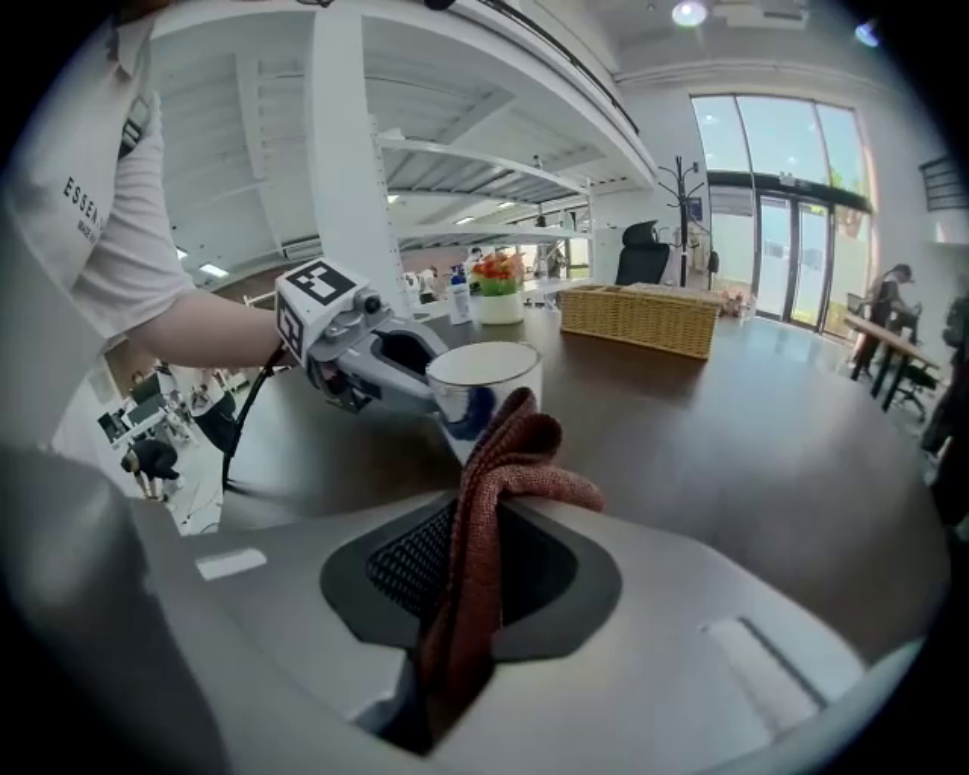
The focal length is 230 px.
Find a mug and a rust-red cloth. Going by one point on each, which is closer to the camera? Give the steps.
Mug: pixel (473, 373), depth ≈ 15.8 cm
Rust-red cloth: pixel (509, 460), depth ≈ 10.1 cm
Comparison: 10.1 < 15.8
Closer to the camera: rust-red cloth
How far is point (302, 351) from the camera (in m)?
0.172
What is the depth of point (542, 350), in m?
0.408
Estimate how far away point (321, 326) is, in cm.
17.0
